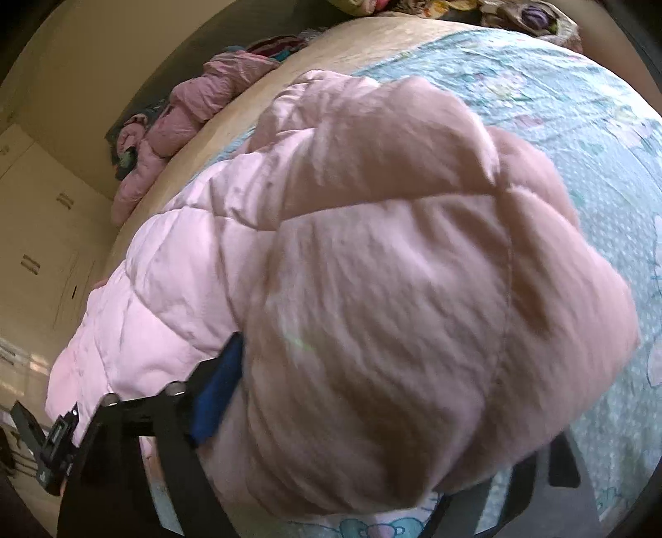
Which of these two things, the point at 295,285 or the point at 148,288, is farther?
the point at 148,288

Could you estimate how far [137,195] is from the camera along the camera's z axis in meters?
1.123

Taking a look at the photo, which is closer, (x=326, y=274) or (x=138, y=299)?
(x=326, y=274)

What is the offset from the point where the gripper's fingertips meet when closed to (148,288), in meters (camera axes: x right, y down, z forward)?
(-0.114, -0.026, 0.001)

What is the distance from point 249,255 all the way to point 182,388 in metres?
0.060

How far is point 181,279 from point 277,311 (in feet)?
0.287

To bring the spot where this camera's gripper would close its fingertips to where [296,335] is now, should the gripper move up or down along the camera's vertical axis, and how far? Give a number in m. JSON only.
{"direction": "up", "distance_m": 0.021}

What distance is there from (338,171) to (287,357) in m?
0.056

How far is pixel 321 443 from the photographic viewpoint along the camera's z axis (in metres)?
0.049

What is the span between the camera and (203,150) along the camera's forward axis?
0.647 meters

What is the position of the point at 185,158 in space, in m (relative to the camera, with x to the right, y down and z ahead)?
(-0.580, -0.463, 0.836)

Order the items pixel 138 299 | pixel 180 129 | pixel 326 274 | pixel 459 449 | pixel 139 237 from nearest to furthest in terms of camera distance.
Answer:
pixel 459 449, pixel 326 274, pixel 138 299, pixel 139 237, pixel 180 129

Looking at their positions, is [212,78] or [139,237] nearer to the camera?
[139,237]

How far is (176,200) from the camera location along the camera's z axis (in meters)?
0.198

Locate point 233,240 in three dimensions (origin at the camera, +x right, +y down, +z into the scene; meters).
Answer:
(-0.044, -0.015, 0.111)

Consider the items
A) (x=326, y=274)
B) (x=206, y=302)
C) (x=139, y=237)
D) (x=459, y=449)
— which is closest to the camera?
(x=459, y=449)

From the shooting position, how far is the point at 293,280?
69 mm

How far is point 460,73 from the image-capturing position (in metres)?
0.221

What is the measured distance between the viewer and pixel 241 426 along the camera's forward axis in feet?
0.237

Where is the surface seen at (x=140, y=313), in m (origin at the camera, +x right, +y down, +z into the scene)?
(-0.118, 0.026, 0.126)

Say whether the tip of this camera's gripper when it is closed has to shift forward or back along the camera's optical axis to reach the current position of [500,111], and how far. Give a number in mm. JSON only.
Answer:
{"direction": "forward", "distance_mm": 35}

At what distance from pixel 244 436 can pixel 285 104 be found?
0.699 feet

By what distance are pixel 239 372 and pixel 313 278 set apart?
0.051 meters

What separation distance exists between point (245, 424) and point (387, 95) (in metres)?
0.124

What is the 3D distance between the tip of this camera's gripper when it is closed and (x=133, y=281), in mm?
155

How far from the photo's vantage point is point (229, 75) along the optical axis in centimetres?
83.8

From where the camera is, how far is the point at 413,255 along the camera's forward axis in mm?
50
